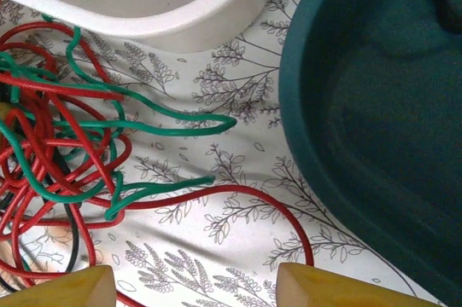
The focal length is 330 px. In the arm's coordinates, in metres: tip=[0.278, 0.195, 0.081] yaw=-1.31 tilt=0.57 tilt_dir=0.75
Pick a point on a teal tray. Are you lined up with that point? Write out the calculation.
Teal tray: at (371, 82)
Where the gripper would land: (236, 235)
Gap right in the image ≈ 0.060 m
Gap up in the image ≈ 0.067 m
Image right, in the arm's axes = (cos(yaw), sin(yaw)) = (cos(-1.31), sin(-1.31)) = (0.258, -0.966)
Image up, in the arm's axes = (-sin(yaw), cos(yaw)) = (0.966, 0.258)
Move = gap right · image right + gap up · image up = 0.060 · (0.258, -0.966) + 0.067 · (0.966, 0.258) = (0.080, -0.041) m
Target = tip + move = (0.278, 0.195) + (0.080, -0.041) = (0.358, 0.154) m
Distance to move = √(0.080² + (-0.041)²) = 0.090 m
Lined up (within 0.02 m)? 0.090 ≥ 0.02, so no
